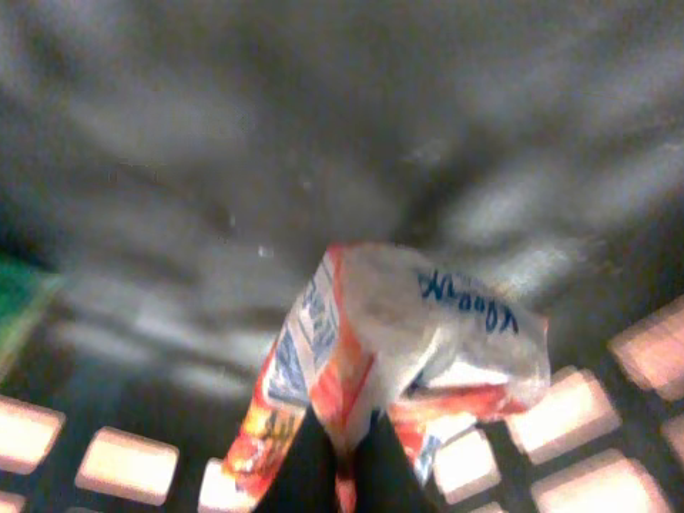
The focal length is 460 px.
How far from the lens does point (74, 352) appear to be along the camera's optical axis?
0.447 feet

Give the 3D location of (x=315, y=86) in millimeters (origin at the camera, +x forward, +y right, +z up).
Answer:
(89, -5, 33)

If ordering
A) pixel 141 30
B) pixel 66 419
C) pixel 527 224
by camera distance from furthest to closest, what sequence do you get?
pixel 66 419
pixel 527 224
pixel 141 30

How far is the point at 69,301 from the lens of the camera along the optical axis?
0.127 m

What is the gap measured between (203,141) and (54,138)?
3.1 cm

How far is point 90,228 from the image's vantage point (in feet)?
0.363

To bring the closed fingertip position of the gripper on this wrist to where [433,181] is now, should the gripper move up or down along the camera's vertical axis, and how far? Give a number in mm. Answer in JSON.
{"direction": "up", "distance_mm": 50}

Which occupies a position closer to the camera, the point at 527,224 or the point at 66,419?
the point at 527,224

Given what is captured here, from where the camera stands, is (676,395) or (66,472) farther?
(66,472)

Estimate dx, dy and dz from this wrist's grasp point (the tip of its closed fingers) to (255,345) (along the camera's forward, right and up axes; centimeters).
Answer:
(4.4, -2.7, 0.7)

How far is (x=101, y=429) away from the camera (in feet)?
0.447

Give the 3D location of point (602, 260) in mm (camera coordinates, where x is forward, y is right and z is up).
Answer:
(115, 66, -1)

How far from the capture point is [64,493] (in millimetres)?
123

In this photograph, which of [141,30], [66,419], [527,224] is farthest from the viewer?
[66,419]

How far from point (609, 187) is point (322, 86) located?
6.8 cm

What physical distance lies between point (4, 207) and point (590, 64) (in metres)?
0.129

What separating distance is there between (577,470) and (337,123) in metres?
0.099

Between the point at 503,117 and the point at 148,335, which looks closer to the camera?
the point at 503,117

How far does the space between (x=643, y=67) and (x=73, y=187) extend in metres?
0.120

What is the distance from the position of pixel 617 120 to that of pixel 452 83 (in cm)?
3.6

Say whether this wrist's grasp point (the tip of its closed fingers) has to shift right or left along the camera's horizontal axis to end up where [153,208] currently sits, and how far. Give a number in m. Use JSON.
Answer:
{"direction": "left", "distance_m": 0.044}

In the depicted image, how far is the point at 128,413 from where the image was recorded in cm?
14.2

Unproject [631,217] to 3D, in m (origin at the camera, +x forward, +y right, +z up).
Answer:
(0.108, 0.069, 0.009)

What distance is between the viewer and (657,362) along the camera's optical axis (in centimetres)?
10.2

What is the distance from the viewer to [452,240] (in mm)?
112

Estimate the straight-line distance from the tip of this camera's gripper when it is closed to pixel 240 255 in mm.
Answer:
48

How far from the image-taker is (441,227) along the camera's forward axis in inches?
4.33
